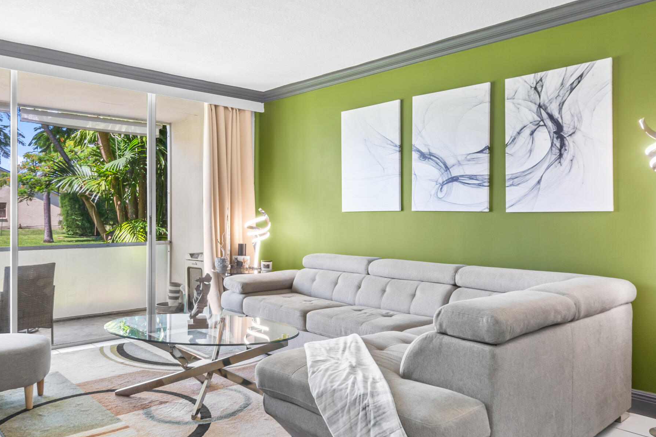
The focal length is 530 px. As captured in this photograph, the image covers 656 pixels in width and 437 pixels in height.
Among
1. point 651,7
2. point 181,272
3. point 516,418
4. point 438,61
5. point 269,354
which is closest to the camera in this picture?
point 516,418

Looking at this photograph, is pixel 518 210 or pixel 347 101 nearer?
pixel 518 210

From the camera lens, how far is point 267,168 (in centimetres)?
610

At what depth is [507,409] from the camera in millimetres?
2176

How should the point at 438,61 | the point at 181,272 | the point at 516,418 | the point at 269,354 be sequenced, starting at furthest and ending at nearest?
the point at 181,272
the point at 438,61
the point at 269,354
the point at 516,418

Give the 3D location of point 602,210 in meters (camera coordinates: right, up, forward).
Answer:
(1.74, 0.05, 3.71)

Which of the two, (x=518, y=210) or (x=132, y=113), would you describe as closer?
(x=518, y=210)

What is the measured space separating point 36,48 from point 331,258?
3.15 meters

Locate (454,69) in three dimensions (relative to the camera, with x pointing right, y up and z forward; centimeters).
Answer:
(99, 120, 451)

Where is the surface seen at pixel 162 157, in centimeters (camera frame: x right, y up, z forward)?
(-169, 61, 521)

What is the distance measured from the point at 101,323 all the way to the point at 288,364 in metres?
3.20

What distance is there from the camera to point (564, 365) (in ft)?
8.42

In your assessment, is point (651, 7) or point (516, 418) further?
point (651, 7)

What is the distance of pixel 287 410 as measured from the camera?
2.44 meters

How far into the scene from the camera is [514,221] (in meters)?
4.15

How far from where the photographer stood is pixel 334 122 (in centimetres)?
542

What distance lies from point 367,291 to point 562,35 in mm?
2326

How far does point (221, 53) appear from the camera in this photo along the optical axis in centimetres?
452

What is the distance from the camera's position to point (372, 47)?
180 inches

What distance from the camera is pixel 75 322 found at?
4.74m

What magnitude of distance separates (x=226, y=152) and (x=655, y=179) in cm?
385

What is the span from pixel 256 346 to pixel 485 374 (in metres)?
1.42

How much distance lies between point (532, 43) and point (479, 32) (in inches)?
16.0
